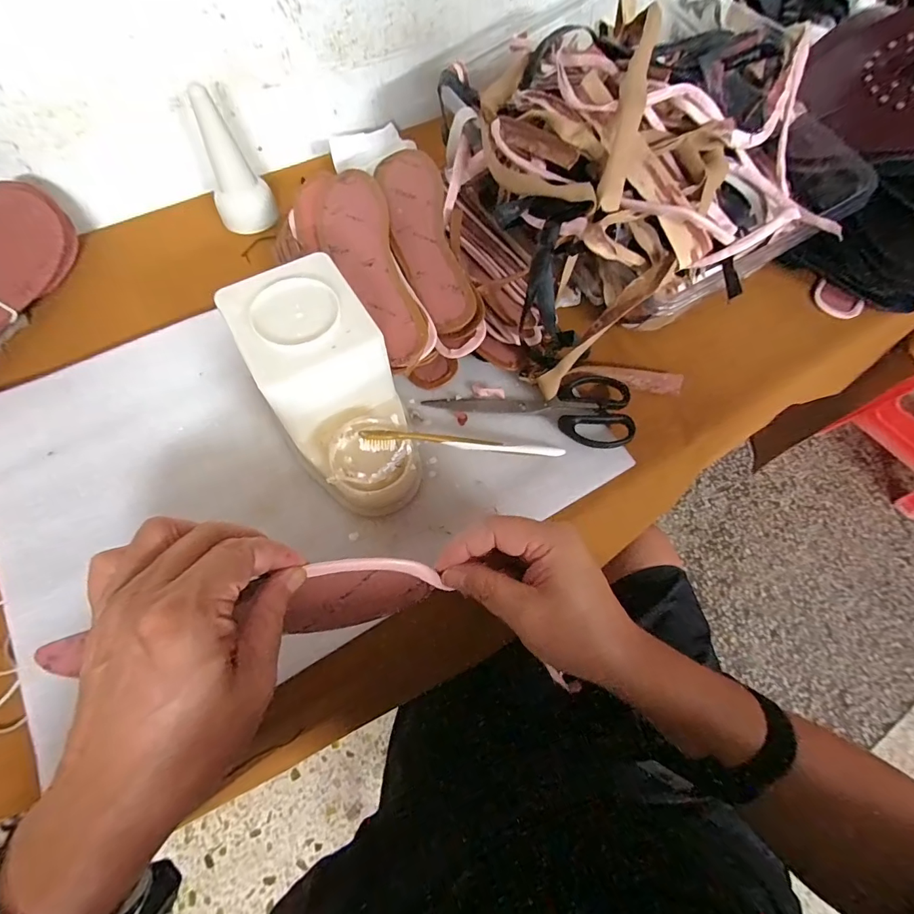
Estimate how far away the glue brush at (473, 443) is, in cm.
38.6
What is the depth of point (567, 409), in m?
0.422
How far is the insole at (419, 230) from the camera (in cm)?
44.1
